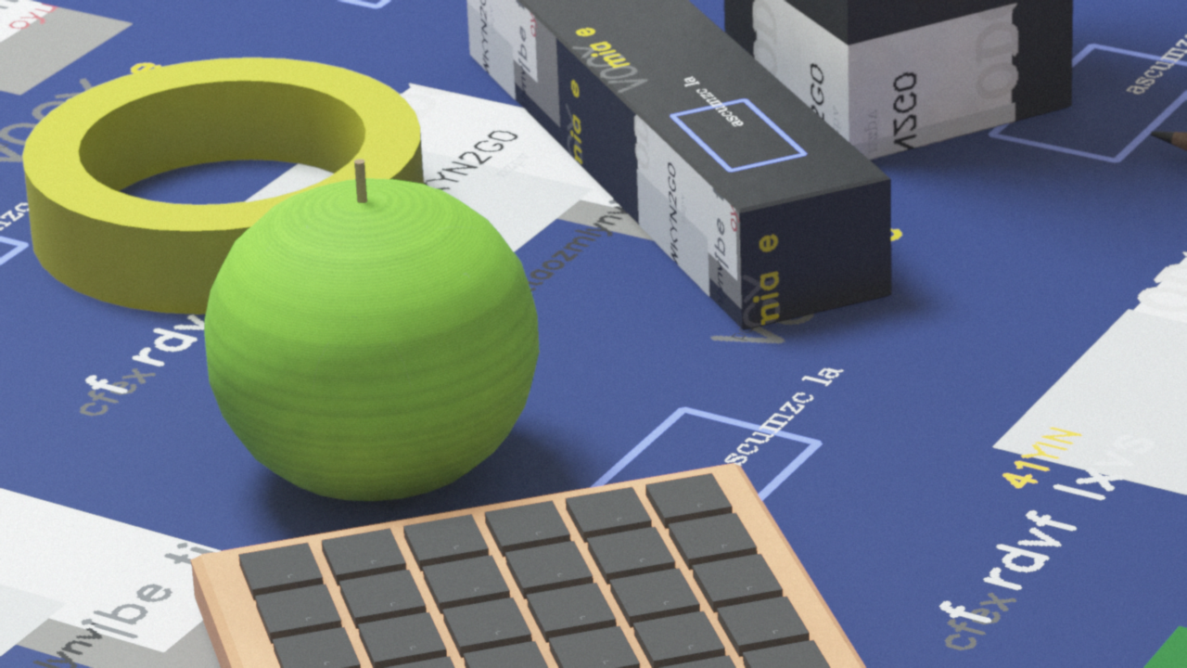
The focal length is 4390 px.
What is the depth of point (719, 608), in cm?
95.7
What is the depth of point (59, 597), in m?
1.004
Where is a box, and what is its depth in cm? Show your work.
Position in the image: (698, 149)
Endpoints: (620, 206), (761, 64)
Apparent size = √((761 − 620)² + (206 − 64)²) = 200 px
Real size ≈ 5.3 cm
Depth = focal length × real size / apparent size = 4390 × 5.3 / 200 = 116.3 cm
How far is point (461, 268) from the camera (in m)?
1.005
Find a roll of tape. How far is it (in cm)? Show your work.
Position in the image: (189, 131)
Endpoints: (29, 206), (422, 163)
Apparent size = √((422 − 29)² + (206 − 163)²) = 395 px
Real size ≈ 10.3 cm
Depth = focal length × real size / apparent size = 4390 × 10.3 / 395 = 114.5 cm
